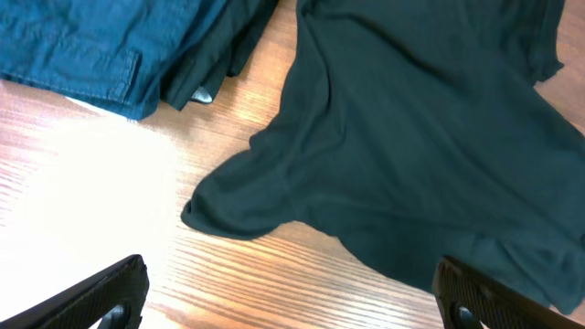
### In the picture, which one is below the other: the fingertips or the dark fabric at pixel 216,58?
The fingertips

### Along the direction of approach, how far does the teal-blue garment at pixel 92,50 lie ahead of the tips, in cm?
Around 18.4 cm

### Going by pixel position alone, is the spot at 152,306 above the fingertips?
No

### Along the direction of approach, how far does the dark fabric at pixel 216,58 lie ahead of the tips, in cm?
Around 23.4 cm

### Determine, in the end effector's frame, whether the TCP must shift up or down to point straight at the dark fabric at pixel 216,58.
Up

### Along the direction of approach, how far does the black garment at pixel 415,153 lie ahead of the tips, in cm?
Around 27.5 cm

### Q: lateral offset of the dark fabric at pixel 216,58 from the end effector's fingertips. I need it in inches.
3.0 in to the left

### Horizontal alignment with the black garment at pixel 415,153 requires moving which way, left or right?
Right

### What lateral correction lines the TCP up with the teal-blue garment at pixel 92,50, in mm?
163 mm to the left

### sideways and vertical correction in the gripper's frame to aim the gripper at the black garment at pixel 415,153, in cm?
15.5 cm to the right, then 8.1 cm down

